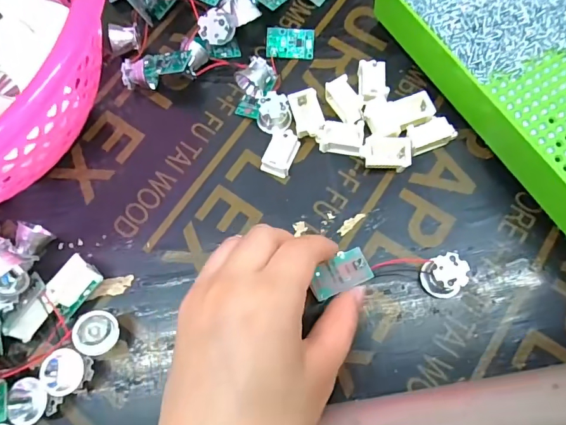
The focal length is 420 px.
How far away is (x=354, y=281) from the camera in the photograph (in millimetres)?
229

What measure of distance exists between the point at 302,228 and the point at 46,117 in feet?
0.490

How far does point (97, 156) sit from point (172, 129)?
0.171ft

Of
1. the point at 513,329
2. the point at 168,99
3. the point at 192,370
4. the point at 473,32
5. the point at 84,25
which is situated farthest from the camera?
the point at 168,99

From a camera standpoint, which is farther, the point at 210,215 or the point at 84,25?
the point at 210,215

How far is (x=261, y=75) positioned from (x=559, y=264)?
0.210 m

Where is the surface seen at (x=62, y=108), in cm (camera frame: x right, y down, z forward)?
(-11.4, -5.4, 21.7)

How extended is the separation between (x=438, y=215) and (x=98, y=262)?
210 millimetres

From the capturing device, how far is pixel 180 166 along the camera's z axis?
10.77 inches

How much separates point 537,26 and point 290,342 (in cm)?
25.0

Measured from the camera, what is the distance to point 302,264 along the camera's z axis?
0.188m

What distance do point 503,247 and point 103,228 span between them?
0.244 metres

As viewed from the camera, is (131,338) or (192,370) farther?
(131,338)

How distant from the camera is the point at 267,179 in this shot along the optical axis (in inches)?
10.54

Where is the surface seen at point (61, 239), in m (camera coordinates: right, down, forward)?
(-0.139, 0.017, 0.263)

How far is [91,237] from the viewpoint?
0.863 feet

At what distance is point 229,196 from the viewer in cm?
26.6

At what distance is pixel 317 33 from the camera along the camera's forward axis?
0.971ft

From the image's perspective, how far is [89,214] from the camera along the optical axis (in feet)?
0.878

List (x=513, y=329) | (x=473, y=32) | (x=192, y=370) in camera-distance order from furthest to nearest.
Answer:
(x=473, y=32) > (x=513, y=329) > (x=192, y=370)

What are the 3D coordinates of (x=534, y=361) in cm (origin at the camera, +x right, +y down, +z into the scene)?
(13.7, 8.1, 22.7)

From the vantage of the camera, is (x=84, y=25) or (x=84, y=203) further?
(x=84, y=203)

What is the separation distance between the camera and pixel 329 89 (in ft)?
0.873
